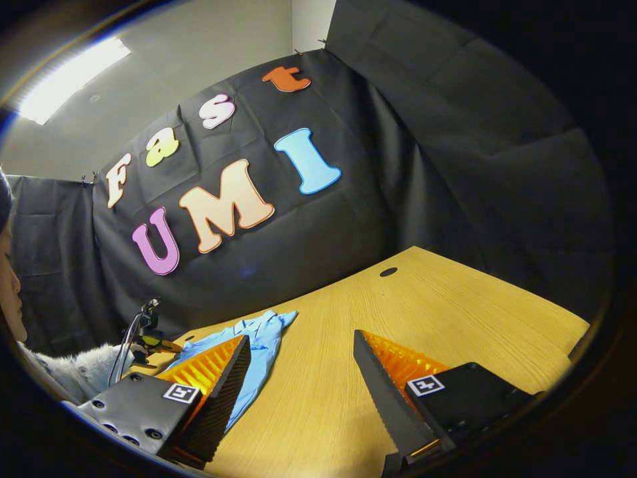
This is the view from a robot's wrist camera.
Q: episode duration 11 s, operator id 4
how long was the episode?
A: The episode lasted 11 s.
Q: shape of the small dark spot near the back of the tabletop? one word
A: Oval
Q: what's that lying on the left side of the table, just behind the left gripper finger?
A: It's a light blue piece of cloth, possibly a garment.
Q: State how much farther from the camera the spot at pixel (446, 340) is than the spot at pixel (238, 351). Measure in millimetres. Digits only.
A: 95
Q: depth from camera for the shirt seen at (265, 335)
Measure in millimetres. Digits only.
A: 462
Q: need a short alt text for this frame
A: Gripper view of table and colorful wall letters
